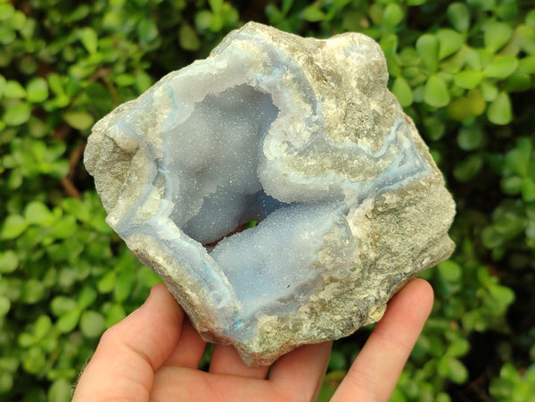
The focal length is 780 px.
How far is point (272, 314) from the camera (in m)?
0.261
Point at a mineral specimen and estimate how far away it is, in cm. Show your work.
Pixel: (277, 179)
Endpoints: (93, 130), (451, 246)
Size in pixels = √((451 - 93)² + (246 - 130)²) = 376 px
Real size ≈ 12.5 cm
Depth = focal length × real size / size in pixels = 780 × 12.5 / 376 = 25.9 cm
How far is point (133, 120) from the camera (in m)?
0.251
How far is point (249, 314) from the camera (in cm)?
25.8
